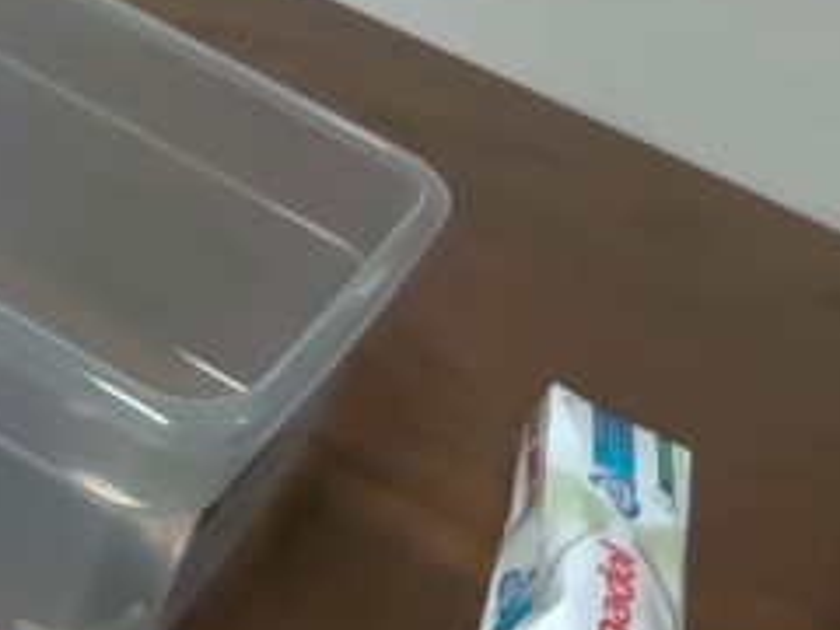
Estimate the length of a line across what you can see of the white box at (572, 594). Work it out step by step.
Physical span ≈ 5.1 cm
Edge pixels: (495, 576), (685, 621)
Span in pixels = sqrt((685 - 495)^2 + (621 - 576)^2) = 195 px
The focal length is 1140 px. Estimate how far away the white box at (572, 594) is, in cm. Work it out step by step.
Depth = focal length * physical span / span in pixels = 1140 * 5.1 / 195 = 29.8 cm
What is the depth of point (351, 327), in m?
0.242
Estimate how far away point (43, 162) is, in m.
0.357
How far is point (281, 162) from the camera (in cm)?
32.2
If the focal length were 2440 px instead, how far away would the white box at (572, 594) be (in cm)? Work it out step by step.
Depth = focal length * physical span / span in pixels = 2440 * 5.1 / 195 = 63.8 cm
